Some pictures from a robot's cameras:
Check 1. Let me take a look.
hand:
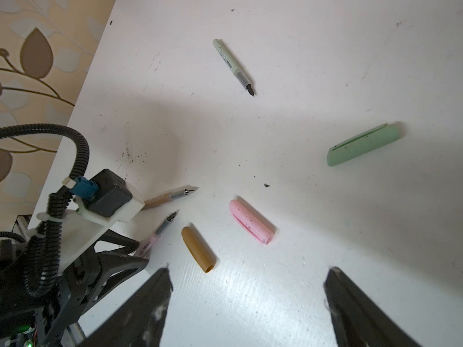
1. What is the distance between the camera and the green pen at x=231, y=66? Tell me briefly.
26.5 centimetres.
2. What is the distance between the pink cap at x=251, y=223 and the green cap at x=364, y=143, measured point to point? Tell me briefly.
Roughly 12.5 centimetres.
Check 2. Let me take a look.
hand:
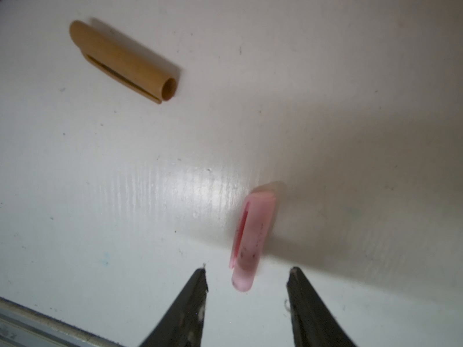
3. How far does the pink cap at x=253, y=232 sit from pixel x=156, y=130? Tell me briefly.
Close to 7.8 centimetres.
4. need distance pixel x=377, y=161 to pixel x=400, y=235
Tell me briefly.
Somewhere around 4.0 centimetres.
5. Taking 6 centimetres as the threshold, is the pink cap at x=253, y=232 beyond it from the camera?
Yes
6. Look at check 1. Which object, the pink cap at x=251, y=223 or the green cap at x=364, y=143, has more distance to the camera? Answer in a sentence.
That would be the pink cap.
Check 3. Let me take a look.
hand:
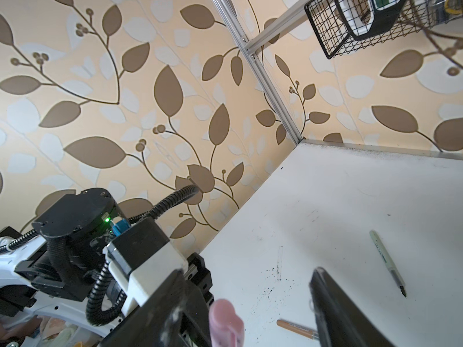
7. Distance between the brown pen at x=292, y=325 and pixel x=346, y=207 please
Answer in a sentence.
It's about 28.5 centimetres.
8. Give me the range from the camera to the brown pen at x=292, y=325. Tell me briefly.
Close to 38.8 centimetres.
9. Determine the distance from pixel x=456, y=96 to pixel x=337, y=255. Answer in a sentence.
It comes to 37.9 centimetres.
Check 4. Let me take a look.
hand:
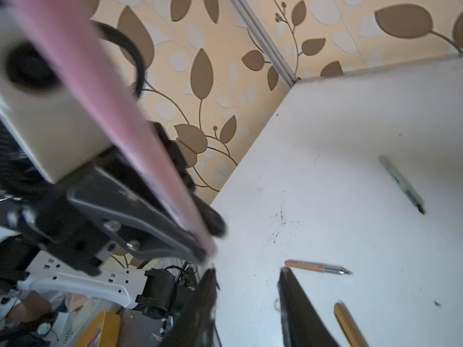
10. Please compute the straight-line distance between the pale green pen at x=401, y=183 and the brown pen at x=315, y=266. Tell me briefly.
Roughly 19.8 centimetres.
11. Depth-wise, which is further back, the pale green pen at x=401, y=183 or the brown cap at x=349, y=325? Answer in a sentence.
The pale green pen sits farther back.
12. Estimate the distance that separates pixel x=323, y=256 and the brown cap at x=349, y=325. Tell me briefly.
Straight line: 9.8 centimetres.
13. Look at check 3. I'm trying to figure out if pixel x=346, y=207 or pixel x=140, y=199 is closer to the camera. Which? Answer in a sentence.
Pixel x=346, y=207 is the nearer one.
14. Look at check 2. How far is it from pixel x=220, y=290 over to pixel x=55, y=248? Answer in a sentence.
That's roughly 13.4 centimetres.
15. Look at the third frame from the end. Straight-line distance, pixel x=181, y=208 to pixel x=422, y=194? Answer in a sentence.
They're about 13.1 centimetres apart.
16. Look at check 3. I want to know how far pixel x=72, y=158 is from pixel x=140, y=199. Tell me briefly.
Approximately 22.7 centimetres.
